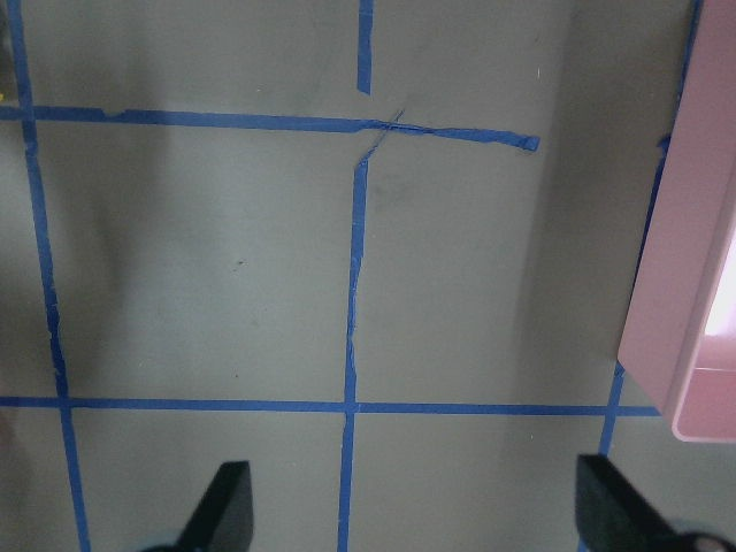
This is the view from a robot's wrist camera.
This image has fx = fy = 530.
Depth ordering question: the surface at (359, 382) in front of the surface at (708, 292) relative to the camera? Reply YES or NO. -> NO.
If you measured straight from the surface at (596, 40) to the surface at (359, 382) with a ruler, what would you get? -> 32.2 cm.
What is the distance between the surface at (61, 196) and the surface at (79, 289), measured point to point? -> 7.4 cm.
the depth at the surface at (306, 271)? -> 42.8 cm.
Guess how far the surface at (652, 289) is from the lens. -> 41.4 cm.
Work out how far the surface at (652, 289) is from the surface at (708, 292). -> 7.0 cm.
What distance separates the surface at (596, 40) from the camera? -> 38.9 cm.
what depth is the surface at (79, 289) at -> 42.3 cm.
